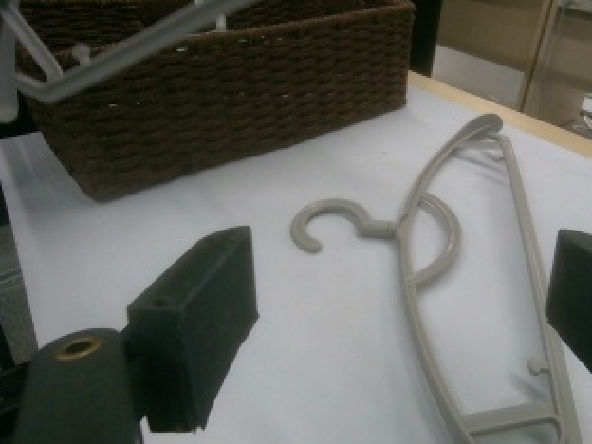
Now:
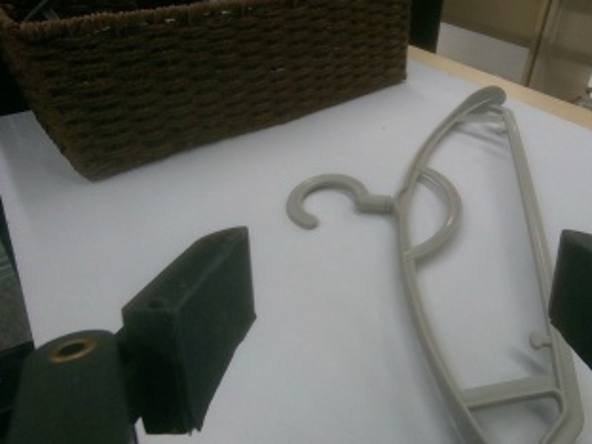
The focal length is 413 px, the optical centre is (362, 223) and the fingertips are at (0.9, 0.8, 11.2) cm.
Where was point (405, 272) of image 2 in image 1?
[406, 297]
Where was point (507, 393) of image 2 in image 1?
[507, 419]
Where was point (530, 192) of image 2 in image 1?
[527, 219]
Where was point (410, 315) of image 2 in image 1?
[412, 340]
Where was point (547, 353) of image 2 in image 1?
[545, 379]
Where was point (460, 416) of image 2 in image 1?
[461, 441]
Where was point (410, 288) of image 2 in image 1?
[412, 313]
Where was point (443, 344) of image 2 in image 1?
[444, 369]
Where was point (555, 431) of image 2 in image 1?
out of view
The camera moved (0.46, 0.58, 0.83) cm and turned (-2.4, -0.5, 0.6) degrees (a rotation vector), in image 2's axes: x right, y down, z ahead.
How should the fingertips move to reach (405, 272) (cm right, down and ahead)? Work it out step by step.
Same point in image 1: (406, 297)
Lens distortion: small
With the camera's turn undone = (406, 297) rotated by (2.4, 0.5, -0.6) degrees = (410, 279)
Parallax in y = 279 - 272 = 7 px, too small to triangulate
Depth ≈ 26.2 cm
Right of the camera = (x - centre x) × depth / focal length = (405 - 362) × 26.2 / 413 = 2.7 cm
Down from the camera = (y - centre y) × depth / focal length = (272 - 223) × 26.2 / 413 = 3.1 cm
Offset = (right, down, depth) - fingertips = (2.7, 3.1, 26.2) - (0.9, 0.8, 11.2) = (1.8, 2.3, 15.0) cm
Between the fingers? no
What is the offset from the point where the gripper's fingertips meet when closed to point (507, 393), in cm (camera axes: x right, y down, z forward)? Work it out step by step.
Same point in image 1: (507, 419)
Lens distortion: small
With the camera's turn undone = (507, 419) rotated by (2.4, 0.5, -0.6) degrees = (510, 397)
Parallax in y = 397 - 393 = 4 px, too small to triangulate
Depth ≈ 19.6 cm
Right of the camera = (x - centre x) × depth / focal length = (507 - 362) × 19.6 / 413 = 6.9 cm
Down from the camera = (y - centre y) × depth / focal length = (393 - 223) × 19.6 / 413 = 8.1 cm
Offset = (right, down, depth) - fingertips = (6.9, 8.1, 19.6) - (0.9, 0.8, 11.2) = (6.0, 7.3, 8.4) cm
Between the fingers? no
